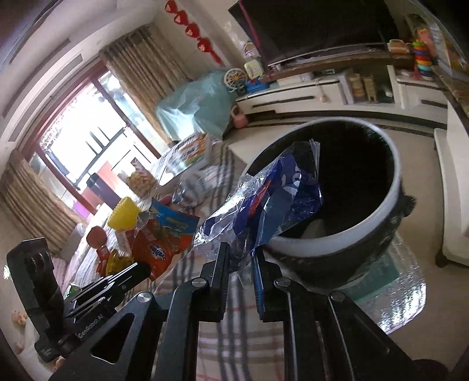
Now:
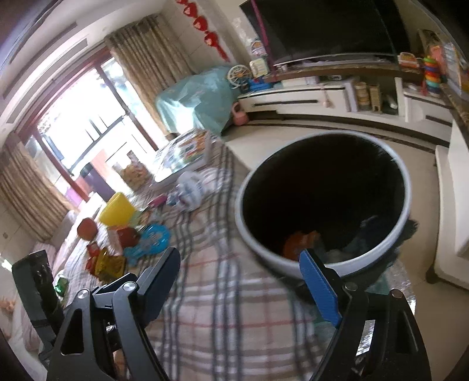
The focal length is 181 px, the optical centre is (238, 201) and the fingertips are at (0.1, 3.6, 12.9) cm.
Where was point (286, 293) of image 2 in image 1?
[287, 274]
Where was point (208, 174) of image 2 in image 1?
[210, 172]
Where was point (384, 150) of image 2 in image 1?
[372, 130]
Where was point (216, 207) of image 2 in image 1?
[217, 200]
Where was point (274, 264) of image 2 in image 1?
[275, 246]
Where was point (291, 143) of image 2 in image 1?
[285, 135]
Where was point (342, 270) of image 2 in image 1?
[337, 243]
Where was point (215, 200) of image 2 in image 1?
[216, 193]
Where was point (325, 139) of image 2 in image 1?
[317, 127]
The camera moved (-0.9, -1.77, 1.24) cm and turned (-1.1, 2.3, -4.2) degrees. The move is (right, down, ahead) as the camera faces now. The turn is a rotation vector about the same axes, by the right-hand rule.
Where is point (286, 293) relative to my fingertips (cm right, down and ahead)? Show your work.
In image 1: (287, 274)
Lens distortion: too large to triangulate
Depth by eye ≈ 15.3 cm
Right of the camera ≈ 4.6 cm
Down from the camera ≈ 8.8 cm
Offset = (right, down, depth) - fingertips = (4.6, 8.8, 15.3) - (0.1, 3.6, 12.9) = (4.5, 5.2, 2.4) cm
Between the fingers? no
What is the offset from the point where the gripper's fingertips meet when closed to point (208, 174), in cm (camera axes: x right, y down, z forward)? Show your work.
In image 1: (210, 172)
Lens distortion: small
With the camera's turn undone = (210, 172) rotated by (1.1, -2.3, 4.2) degrees = (205, 166)
Shift in y = 166 - 174 = -8 px, too small to triangulate
Depth by eye ≈ 33.1 cm
Right of the camera ≈ -5.6 cm
Down from the camera ≈ -5.1 cm
Offset = (right, down, depth) - fingertips = (-5.6, -5.1, 33.1) - (0.1, 3.6, 12.9) = (-5.7, -8.7, 20.2) cm
Between the fingers? no
